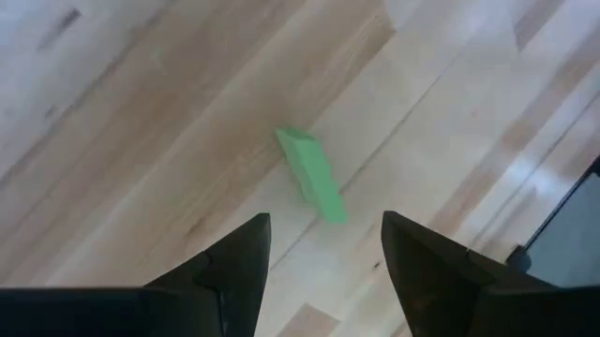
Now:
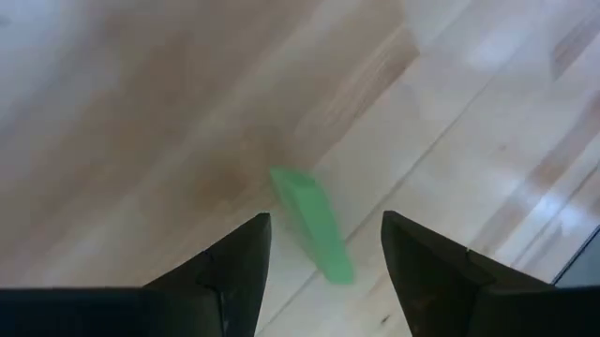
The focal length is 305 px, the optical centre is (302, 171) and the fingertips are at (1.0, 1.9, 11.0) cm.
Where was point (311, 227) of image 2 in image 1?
[311, 179]
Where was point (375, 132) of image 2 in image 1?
[361, 98]
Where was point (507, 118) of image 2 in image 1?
[476, 88]
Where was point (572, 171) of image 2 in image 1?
[540, 138]
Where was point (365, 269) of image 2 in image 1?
[358, 217]
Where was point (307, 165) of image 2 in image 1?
[307, 123]
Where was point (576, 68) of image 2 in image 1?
[537, 42]
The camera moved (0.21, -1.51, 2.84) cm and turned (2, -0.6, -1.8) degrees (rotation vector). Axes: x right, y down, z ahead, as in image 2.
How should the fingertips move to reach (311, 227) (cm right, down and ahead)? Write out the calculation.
Match in image 1: (311, 179)
Lens distortion: small
With the camera's turn undone = (311, 179) rotated by (-2, 0.6, 1.8) degrees = (314, 190)
Disparity in y = 190 − 227 = -37 px
Pixels from centre = 190 − 171 = 19 px
Depth = (focal length × move down − pixels from centre × move ahead) / disparity = (305 × (-1.51) − 19 × 2.84) / (-37) = (-460.55 − 53.96) / (-37) = -514.51 / (-37) = 13.9 cm
Right of the camera = (x − centre x) × depth / focal length = (311 − 302) × 13.9 / 305 = 0.4 cm
Down from the camera = (y − centre y) × depth / focal length = (227 − 171) × 13.9 / 305 = 2.6 cm
Offset = (right, down, depth) − fingertips = (0.4, 2.6, 13.9) − (1.0, 1.9, 11.0) = (-0.6, 0.7, 2.9) cm
Between the fingers? no
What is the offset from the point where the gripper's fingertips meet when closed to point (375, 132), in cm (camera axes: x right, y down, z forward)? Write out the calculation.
Match in image 1: (361, 98)
Lens distortion: small
With the camera's turn undone = (361, 98) rotated by (-2, 0.6, 1.8) degrees = (366, 111)
Disparity in y = 111 − 132 = -21 px
Pixels from centre = 111 − 171 = -60 px
Depth = (focal length × move down − pixels from centre × move ahead) / disparity = (305 × (-1.51) − (-60) × 2.84) / (-21) = (-460.55 − (-170.4)) / (-21) = -290.15 / (-21) = 13.8 cm
Right of the camera = (x − centre x) × depth / focal length = (375 − 302) × 13.8 / 305 = 3.3 cm
Down from the camera = (y − centre y) × depth / focal length = (132 − 171) × 13.8 / 305 = -1.8 cm
Offset = (right, down, depth) − fingertips = (3.3, -1.8, 13.8) − (1.0, 1.9, 11.0) = (2.3, -3.7, 2.8) cm
Between the fingers? no
